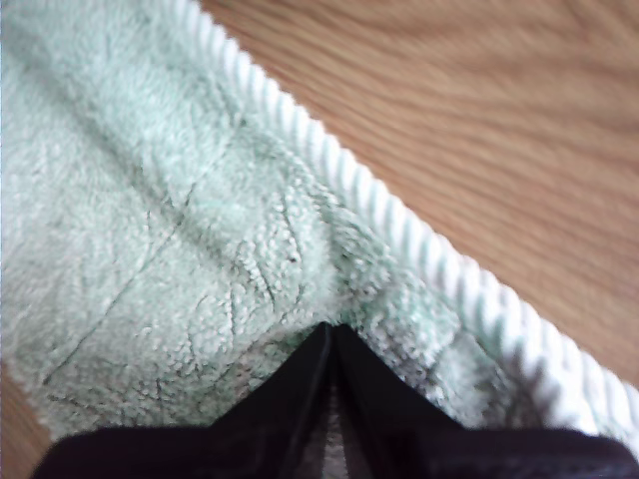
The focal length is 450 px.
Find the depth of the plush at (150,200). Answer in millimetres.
Around 143 mm
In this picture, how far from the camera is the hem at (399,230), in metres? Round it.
Around 0.12 m
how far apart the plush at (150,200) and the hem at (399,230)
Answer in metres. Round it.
Around 0.08 m
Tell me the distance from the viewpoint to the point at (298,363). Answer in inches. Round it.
Around 4 in
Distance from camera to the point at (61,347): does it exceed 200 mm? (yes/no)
No
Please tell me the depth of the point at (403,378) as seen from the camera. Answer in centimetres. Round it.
Around 12 cm
